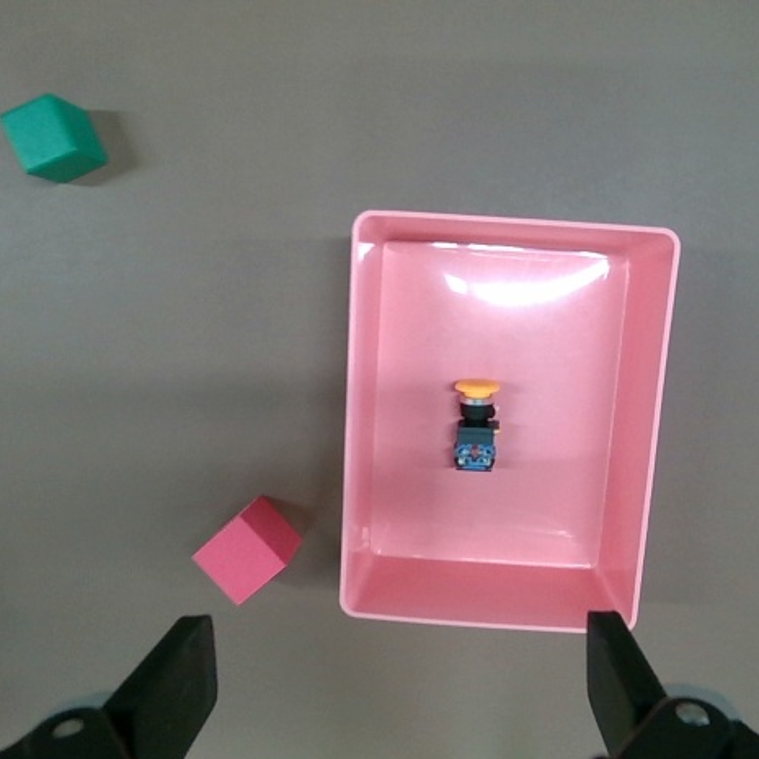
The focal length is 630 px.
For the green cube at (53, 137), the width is 66 mm.
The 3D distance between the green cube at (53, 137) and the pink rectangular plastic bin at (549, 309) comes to 435 mm.
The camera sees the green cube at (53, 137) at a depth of 507 mm.
